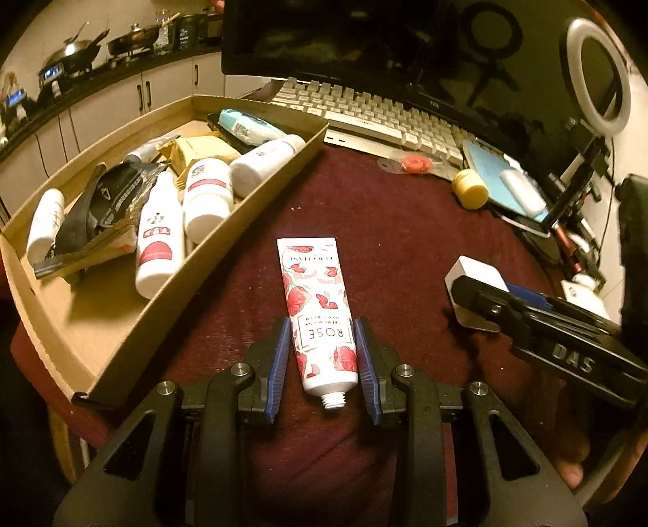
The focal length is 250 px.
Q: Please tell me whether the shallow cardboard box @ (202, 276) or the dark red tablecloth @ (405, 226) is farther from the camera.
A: the dark red tablecloth
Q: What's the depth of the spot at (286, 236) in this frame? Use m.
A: 0.172 m
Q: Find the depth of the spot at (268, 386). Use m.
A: 0.073 m
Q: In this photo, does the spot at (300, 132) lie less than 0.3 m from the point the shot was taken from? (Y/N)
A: Y
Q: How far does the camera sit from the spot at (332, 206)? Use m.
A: 0.201 m
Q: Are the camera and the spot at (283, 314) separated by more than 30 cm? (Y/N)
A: N
